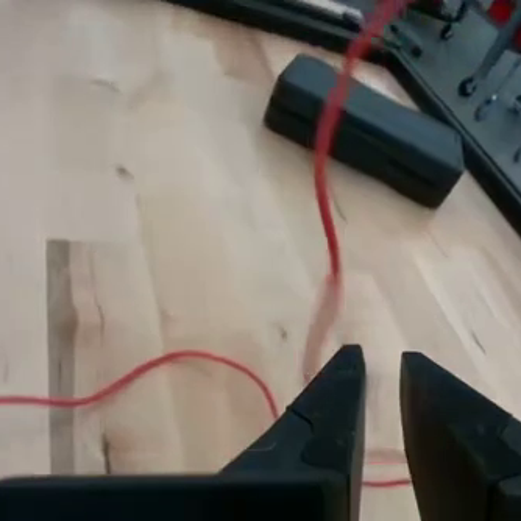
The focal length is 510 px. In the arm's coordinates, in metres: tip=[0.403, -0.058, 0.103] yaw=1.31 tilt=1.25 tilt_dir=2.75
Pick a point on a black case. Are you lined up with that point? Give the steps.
Black case: at (398, 145)
Where the gripper would land, going straight down: below the image
Offset right in the image ~ 0.063 m
Offset up in the image ~ 0.284 m
Image right, in the arm's axes = (cos(yaw), sin(yaw)) = (cos(1.31), sin(1.31)) = (0.258, 0.966)
Image up, in the arm's axes = (-sin(yaw), cos(yaw)) = (-0.966, 0.258)
Move = offset right * image right + offset up * image up = 0.063 * (0.258, 0.966) + 0.284 * (-0.966, 0.258) = (-0.258, 0.134) m
Goal = tip + move = (0.403, -0.058) + (-0.258, 0.134) = (0.145, 0.076) m
Distance to move = sqrt((-0.258)**2 + 0.134**2) = 0.291 m
Lined up (within 0.02 m)? 0.291 >= 0.02, so no
